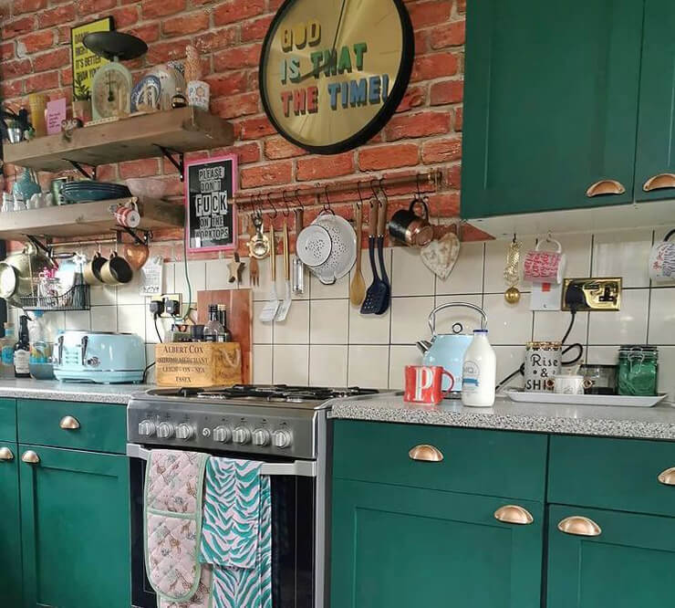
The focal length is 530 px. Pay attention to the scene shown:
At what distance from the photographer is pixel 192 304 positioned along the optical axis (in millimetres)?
2209

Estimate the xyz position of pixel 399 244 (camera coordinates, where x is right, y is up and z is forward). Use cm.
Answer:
(21, 20, 180)

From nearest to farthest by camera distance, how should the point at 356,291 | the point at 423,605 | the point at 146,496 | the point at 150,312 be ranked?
1. the point at 423,605
2. the point at 146,496
3. the point at 356,291
4. the point at 150,312

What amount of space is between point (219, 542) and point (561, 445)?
35.2 inches

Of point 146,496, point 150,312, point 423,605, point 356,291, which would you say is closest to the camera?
point 423,605

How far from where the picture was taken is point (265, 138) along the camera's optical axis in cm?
206

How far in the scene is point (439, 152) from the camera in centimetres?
177

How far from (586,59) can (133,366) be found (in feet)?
6.16

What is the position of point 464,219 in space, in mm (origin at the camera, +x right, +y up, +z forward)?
(355, 235, 1480)

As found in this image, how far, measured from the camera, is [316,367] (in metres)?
1.96

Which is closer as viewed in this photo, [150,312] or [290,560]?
[290,560]

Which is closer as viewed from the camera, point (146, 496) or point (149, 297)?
point (146, 496)

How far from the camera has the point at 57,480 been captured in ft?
5.81

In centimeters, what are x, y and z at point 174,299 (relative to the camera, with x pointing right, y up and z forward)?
(-68, 2, 222)

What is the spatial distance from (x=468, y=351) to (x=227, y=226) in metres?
1.16

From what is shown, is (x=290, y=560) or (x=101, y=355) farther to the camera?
(x=101, y=355)

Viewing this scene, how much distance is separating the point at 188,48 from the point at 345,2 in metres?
0.65

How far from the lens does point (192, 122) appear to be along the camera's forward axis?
1.93 m

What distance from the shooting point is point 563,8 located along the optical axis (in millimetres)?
1335

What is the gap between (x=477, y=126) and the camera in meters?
1.44

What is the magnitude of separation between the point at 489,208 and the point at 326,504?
893 mm

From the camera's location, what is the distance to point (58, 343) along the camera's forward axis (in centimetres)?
211

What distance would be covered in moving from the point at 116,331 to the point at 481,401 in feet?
5.59
